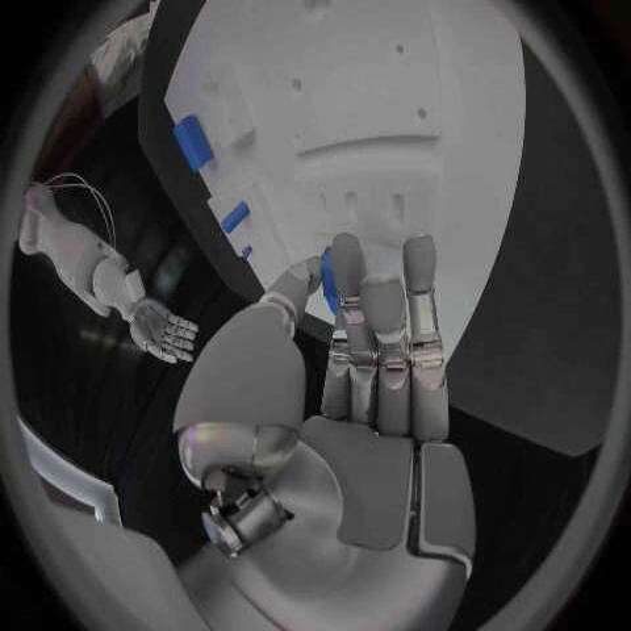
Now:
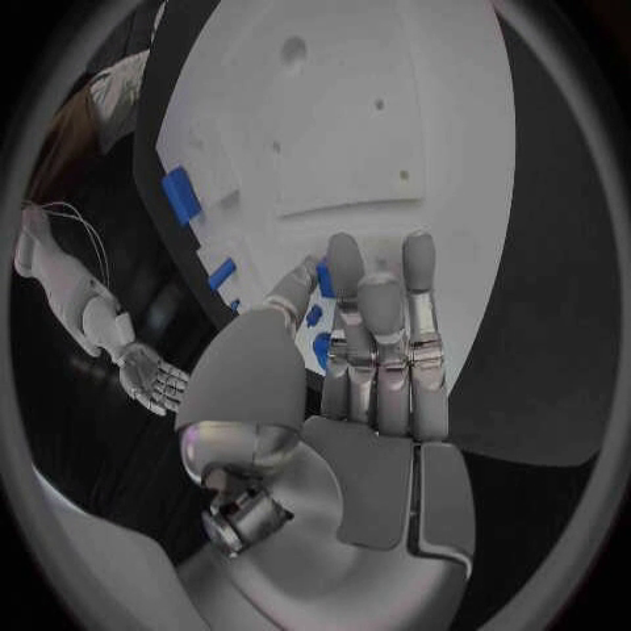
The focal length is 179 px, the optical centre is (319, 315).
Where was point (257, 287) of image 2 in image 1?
[270, 229]
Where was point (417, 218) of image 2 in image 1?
[433, 157]
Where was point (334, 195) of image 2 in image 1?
[354, 130]
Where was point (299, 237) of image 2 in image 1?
[316, 173]
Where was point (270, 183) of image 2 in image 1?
[288, 120]
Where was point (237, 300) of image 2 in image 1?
[249, 247]
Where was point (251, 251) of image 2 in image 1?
[266, 193]
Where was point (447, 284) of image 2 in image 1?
[461, 226]
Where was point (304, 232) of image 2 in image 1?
[321, 168]
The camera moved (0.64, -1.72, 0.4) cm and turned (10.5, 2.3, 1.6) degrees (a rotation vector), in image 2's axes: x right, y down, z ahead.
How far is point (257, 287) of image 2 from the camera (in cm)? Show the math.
In image 1: (270, 229)
Lens distortion: too large to triangulate
Depth ≈ 21.6 cm
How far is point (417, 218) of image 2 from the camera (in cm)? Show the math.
In image 1: (433, 157)
Lens distortion: too large to triangulate
Depth ≈ 9.1 cm
